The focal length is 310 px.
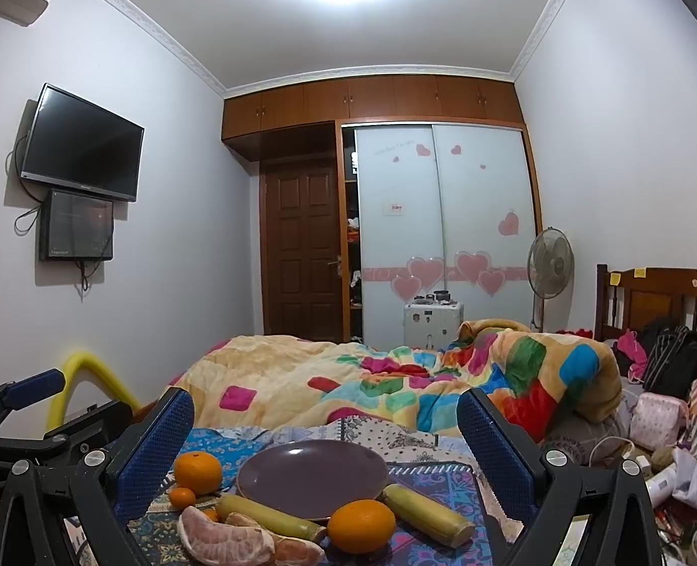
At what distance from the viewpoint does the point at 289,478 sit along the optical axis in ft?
1.155

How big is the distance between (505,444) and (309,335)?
2.887m

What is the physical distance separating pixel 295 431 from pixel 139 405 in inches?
50.06

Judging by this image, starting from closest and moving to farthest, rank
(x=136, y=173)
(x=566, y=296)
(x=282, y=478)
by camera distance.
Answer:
(x=282, y=478) → (x=136, y=173) → (x=566, y=296)

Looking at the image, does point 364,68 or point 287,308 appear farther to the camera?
point 287,308

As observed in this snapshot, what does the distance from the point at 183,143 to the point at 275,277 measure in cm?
154.8

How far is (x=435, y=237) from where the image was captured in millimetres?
2203

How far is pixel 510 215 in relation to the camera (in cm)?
210.2

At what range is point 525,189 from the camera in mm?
2076

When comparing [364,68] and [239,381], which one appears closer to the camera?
[239,381]

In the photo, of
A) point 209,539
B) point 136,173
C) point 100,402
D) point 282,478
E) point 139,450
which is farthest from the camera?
point 136,173

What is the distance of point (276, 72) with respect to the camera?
84.67 inches

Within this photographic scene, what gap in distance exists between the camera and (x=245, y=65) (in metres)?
1.981

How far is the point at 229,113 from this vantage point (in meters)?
2.348

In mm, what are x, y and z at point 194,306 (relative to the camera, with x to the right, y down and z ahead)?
(-1072, 151, 1997)

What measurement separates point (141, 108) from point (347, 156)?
1557 millimetres

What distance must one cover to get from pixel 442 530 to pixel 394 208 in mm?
2192

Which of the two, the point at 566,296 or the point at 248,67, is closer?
the point at 566,296

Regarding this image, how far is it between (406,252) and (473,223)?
0.558 meters

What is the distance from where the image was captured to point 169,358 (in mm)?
1651

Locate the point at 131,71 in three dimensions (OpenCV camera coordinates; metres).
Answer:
(-1.212, -1.283, 1.168)

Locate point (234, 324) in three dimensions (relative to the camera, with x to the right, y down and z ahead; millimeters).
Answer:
(-994, 360, 2594)

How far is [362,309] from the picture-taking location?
7.503 feet
